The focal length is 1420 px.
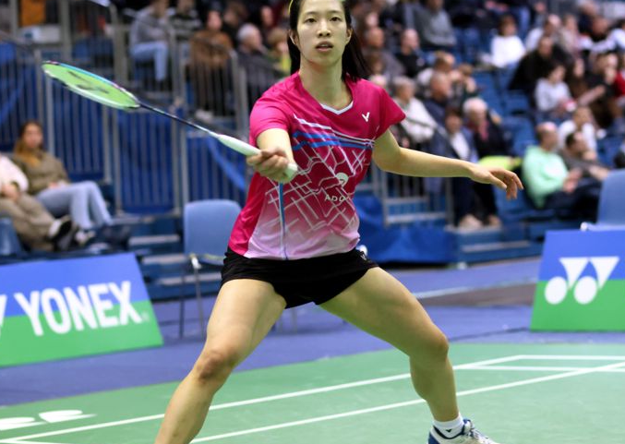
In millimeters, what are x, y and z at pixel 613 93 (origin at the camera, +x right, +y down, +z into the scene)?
(4424, -1886, 20847)

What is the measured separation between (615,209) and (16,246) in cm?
537

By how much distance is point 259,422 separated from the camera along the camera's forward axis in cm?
729

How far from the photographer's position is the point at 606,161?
751 inches

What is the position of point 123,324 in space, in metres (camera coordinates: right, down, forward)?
(-1.44, 0.78, 10.86)

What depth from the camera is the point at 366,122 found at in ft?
17.5

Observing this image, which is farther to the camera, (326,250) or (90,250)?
(90,250)

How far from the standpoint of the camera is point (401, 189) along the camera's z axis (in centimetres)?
1752

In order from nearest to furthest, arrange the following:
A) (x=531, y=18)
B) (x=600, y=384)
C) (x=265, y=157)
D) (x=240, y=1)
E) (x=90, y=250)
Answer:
1. (x=265, y=157)
2. (x=600, y=384)
3. (x=90, y=250)
4. (x=240, y=1)
5. (x=531, y=18)

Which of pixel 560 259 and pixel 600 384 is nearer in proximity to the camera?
pixel 600 384

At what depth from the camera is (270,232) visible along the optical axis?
5.21m

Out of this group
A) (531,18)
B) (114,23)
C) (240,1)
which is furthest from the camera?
(531,18)

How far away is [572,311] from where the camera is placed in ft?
35.1

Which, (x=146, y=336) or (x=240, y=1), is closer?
(x=146, y=336)

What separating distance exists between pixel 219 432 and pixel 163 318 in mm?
5917

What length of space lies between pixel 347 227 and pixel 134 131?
10171 millimetres

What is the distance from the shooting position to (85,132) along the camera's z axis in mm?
15017

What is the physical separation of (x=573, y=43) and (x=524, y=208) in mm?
5007

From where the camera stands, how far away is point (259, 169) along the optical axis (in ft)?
14.8

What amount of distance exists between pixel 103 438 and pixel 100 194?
681 centimetres

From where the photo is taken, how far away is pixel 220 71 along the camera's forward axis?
16.1 meters

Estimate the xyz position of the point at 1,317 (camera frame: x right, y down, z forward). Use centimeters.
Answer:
(-220, 67, 1005)

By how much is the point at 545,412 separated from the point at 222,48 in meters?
9.35
